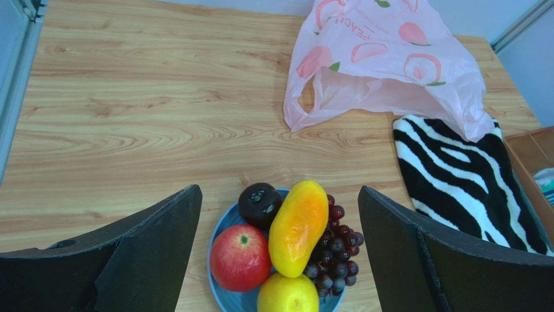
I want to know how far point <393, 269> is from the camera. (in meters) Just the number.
0.105
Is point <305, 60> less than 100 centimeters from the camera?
Yes.
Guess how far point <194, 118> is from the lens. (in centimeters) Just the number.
48.0
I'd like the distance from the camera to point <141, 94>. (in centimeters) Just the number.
47.5
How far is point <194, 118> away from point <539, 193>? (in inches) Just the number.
25.9
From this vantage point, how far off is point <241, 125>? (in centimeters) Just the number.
49.6
